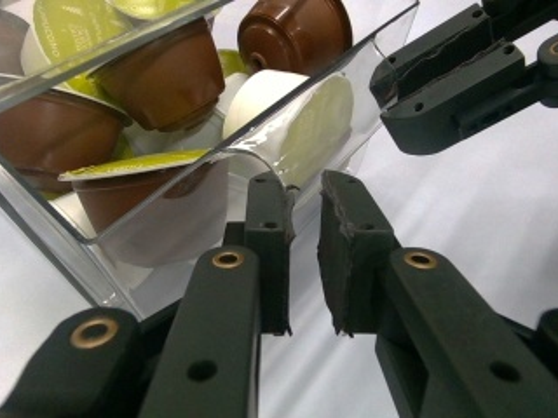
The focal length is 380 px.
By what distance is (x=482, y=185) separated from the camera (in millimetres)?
232

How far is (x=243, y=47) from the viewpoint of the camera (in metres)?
0.165

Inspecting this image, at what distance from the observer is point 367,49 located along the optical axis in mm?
124

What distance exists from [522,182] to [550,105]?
14.0 cm

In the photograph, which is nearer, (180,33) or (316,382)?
(180,33)

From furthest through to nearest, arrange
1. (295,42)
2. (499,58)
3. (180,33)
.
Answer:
(295,42) → (180,33) → (499,58)

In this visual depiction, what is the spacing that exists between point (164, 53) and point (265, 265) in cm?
8.5

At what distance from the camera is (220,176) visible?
0.340ft

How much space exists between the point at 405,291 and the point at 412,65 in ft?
0.300

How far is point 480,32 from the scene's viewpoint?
0.400 ft

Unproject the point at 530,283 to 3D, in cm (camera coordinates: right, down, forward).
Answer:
(12.9, 3.8, 19.2)

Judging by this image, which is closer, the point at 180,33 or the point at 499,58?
the point at 499,58

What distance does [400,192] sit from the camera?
225 mm

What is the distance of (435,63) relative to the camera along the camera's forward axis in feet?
0.410

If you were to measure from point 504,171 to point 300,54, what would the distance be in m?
0.164

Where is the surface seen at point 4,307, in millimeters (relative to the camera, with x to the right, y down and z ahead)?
(-126, 45, 172)

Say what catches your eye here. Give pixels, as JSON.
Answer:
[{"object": "box", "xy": [21, 216]}]

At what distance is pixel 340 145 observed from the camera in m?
0.138
